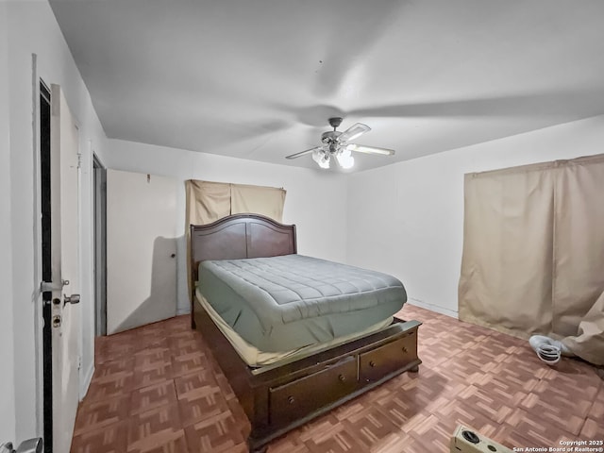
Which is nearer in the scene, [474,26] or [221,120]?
[474,26]

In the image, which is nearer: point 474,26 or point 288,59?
point 474,26

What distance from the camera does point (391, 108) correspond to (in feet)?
7.28

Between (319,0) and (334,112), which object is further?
(334,112)

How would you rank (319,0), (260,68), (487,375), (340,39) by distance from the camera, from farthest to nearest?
(487,375)
(260,68)
(340,39)
(319,0)

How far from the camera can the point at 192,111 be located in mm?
2363

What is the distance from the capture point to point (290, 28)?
1320mm

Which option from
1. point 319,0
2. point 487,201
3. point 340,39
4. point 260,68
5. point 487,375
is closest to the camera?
point 319,0

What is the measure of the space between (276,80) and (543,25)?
1515mm

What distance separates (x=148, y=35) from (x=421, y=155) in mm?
3574

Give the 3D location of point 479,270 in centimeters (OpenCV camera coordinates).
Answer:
(227, 56, 317)

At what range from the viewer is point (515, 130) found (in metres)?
2.75

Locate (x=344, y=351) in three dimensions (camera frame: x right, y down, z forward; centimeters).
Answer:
(31, 91, 180)

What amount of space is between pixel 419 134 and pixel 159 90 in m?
2.65

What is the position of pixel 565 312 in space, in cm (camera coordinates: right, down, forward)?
(266, 87, 251)

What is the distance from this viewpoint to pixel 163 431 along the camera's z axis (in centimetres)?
157

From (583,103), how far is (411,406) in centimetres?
287

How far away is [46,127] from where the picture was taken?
1.24 metres

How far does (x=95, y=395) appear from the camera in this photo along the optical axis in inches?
73.9

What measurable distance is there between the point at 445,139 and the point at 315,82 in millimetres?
2064

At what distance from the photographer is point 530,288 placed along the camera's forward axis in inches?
107

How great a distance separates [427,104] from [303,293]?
190cm

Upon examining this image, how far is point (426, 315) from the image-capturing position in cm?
355
